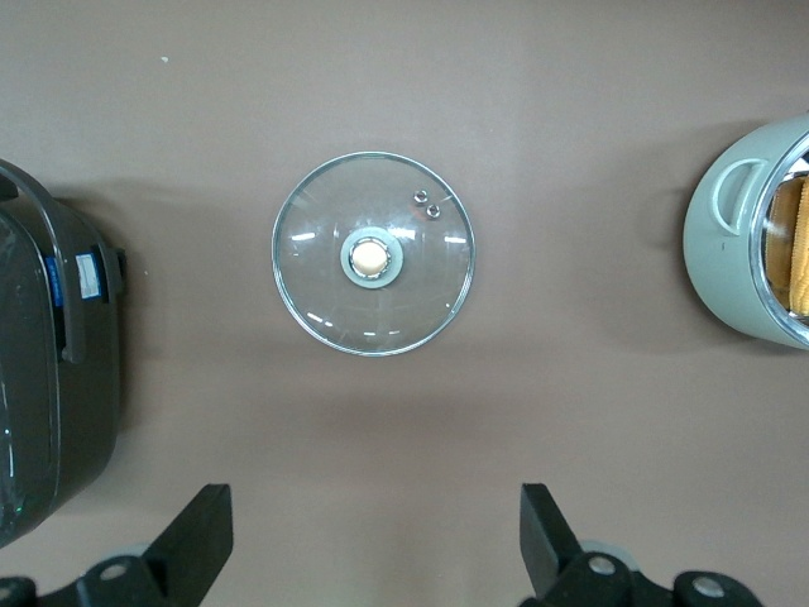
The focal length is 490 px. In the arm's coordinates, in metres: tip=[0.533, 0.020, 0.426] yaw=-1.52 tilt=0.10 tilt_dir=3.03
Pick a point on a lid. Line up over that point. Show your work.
Lid: pixel (374, 240)
Where the gripper would land: (405, 293)
Offset right in the image ≈ -0.033 m
Offset up in the image ≈ 0.066 m
Image right, in the arm's axes = (cos(yaw), sin(yaw)) = (cos(-1.52), sin(-1.52)) = (0.051, -0.999)
Image up, in the arm's axes = (-sin(yaw), cos(yaw)) = (0.999, 0.051)
Move = offset right × image right + offset up × image up = -0.033 × (0.051, -0.999) + 0.066 × (0.999, 0.051) = (0.064, 0.036) m
New position = tip + move = (0.533, 0.020) + (0.064, 0.036) = (0.597, 0.056) m
Length of the move = √(0.064² + 0.036²) = 0.073 m
Lined up to begin with (within 0.02 m)? 0.073 ≥ 0.02, so no
